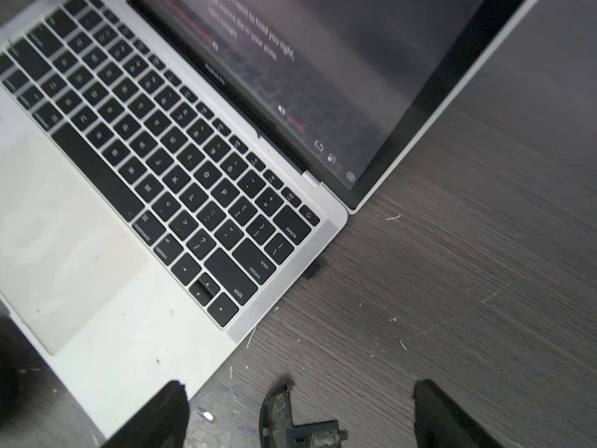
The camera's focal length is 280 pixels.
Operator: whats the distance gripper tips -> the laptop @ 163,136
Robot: Around 204 mm, I'd say.
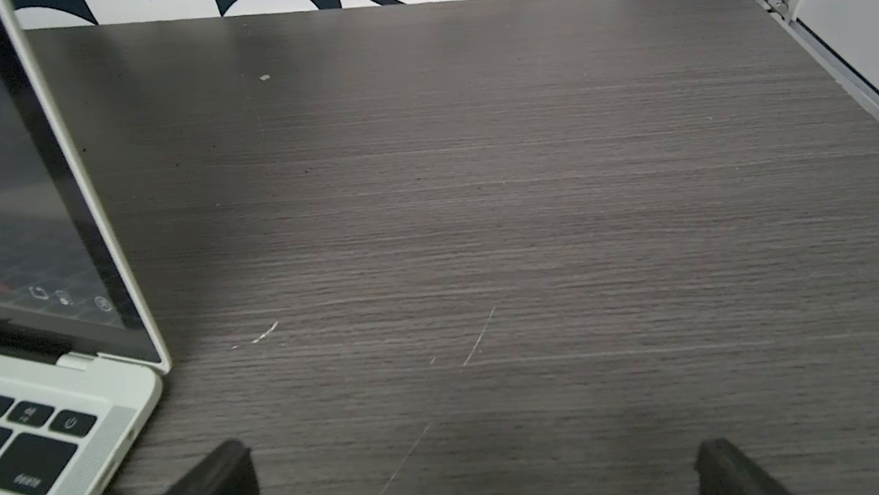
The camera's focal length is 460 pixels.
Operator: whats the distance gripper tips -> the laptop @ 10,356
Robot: Around 217 mm, I'd say.
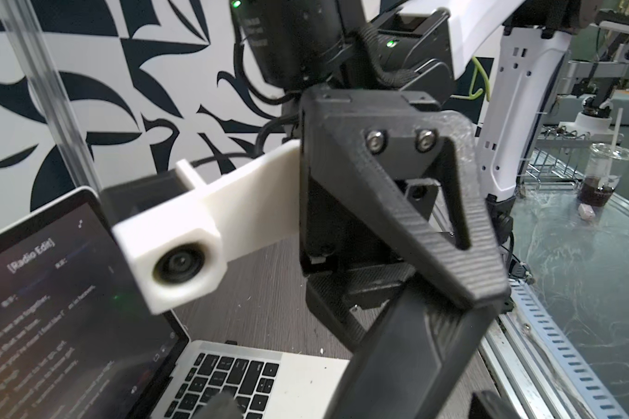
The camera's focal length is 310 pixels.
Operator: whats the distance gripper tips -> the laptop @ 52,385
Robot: Around 293 mm, I'd say.
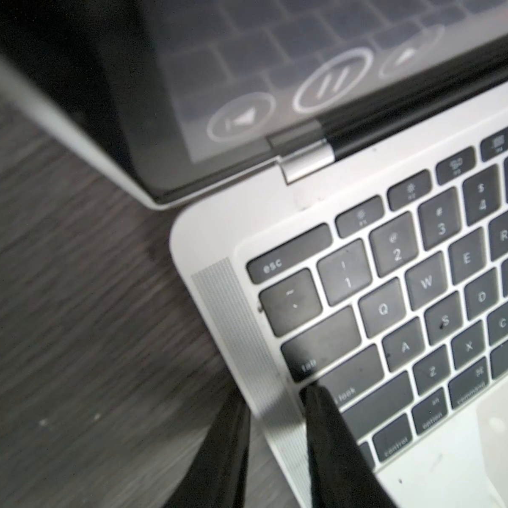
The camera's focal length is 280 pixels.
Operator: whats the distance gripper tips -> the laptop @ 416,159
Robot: Around 87 mm, I'd say.
